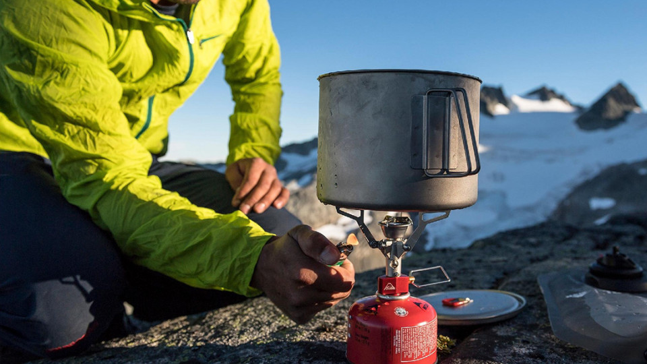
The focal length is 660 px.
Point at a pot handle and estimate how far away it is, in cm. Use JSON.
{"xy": [447, 136], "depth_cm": 62.6}
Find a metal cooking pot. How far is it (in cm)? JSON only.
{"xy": [397, 139], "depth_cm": 62.7}
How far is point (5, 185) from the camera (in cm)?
87.3
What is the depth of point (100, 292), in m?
0.848
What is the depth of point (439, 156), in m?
0.631
